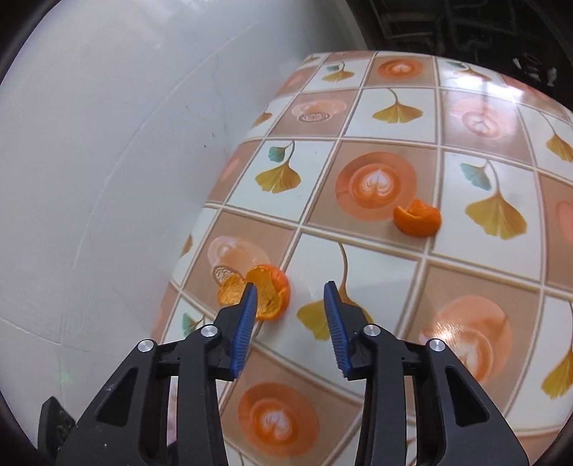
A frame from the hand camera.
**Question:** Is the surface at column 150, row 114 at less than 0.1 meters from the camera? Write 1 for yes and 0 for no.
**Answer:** 0

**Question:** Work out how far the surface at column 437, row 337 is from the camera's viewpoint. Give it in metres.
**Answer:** Approximately 0.092 meters.

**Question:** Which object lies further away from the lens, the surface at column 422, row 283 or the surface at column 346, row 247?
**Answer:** The surface at column 346, row 247.

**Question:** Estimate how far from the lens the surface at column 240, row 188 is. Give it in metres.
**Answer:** Approximately 0.209 meters.

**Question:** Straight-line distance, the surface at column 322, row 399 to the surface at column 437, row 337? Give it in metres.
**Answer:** Approximately 0.075 meters.

